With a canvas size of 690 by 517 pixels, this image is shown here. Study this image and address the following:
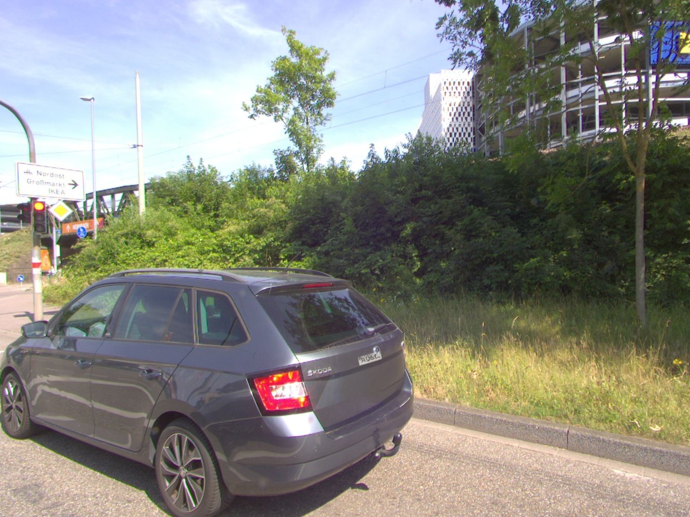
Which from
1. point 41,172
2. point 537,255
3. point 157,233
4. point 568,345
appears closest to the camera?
point 568,345

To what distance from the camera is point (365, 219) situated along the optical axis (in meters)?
11.9

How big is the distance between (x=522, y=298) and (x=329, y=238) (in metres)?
5.71

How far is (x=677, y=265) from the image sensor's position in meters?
9.18

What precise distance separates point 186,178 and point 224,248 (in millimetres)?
13708

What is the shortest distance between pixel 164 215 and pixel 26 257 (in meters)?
42.7

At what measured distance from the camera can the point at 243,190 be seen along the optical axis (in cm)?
2005

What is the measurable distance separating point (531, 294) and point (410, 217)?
4.06 metres

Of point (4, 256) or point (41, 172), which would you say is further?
point (4, 256)

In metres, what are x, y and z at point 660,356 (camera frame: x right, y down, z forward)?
(4.37, 1.31, 5.63)

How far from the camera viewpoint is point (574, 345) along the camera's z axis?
20.7ft

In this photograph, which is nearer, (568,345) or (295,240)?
(568,345)

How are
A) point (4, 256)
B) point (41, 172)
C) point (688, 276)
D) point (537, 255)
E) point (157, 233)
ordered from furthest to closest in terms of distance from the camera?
point (4, 256) → point (157, 233) → point (41, 172) → point (537, 255) → point (688, 276)

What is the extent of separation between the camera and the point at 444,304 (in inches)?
369

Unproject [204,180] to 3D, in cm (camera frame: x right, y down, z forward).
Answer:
(-848, -455, 2680)

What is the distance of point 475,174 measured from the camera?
11.9 metres

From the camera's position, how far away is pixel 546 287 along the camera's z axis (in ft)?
30.4

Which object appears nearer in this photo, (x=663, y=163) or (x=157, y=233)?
(x=663, y=163)

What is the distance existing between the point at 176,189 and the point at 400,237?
15.7 m

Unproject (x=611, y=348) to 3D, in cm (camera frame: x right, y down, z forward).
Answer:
(396, 129, 608)

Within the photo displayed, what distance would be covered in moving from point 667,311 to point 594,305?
126 cm

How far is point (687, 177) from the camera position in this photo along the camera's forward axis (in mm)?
10427

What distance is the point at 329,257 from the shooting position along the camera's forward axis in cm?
1284
